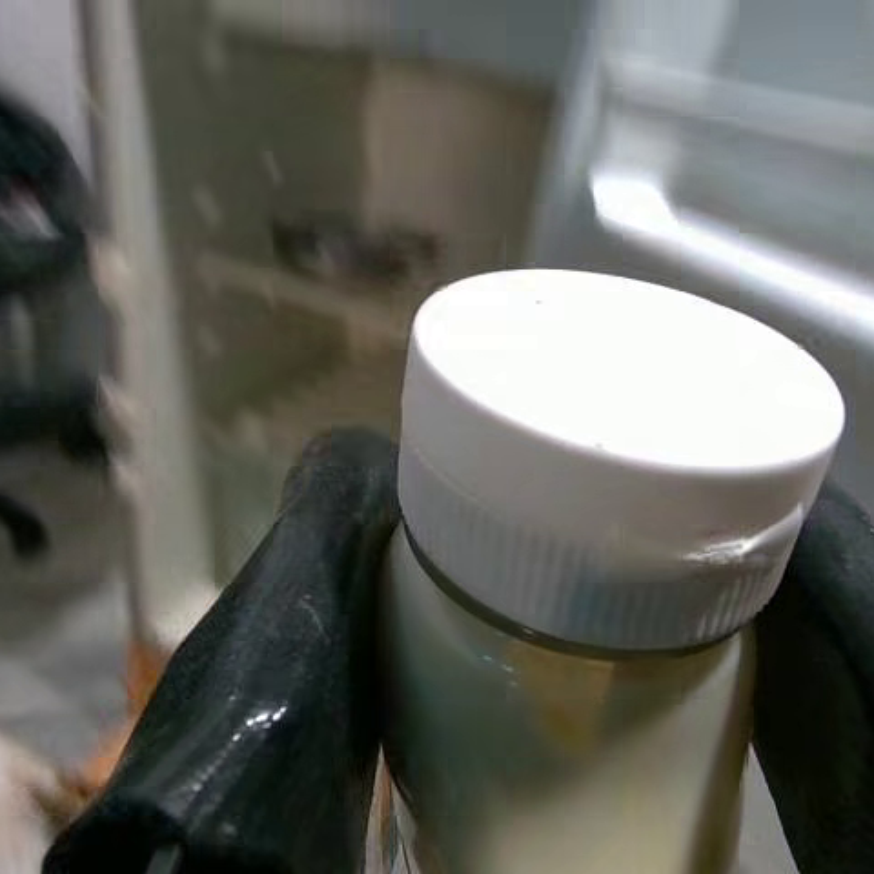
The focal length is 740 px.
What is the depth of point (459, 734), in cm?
6.6
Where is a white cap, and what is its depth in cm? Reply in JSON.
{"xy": [618, 441], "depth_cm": 5.5}
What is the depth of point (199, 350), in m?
0.601
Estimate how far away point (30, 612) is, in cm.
95.7
